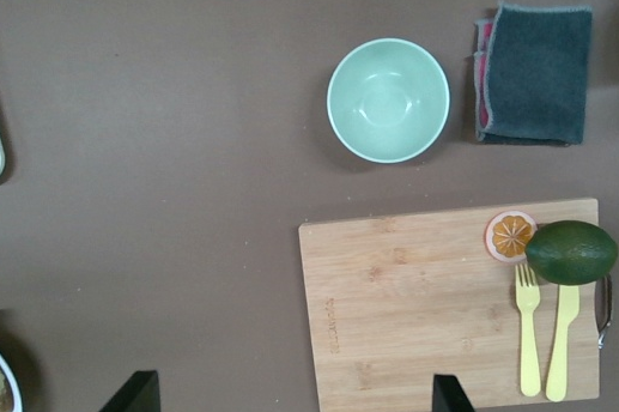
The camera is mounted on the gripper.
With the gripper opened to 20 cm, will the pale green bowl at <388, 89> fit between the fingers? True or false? true
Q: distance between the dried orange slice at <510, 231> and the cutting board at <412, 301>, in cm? 13.2 cm
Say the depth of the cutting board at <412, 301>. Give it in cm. 52.6 cm
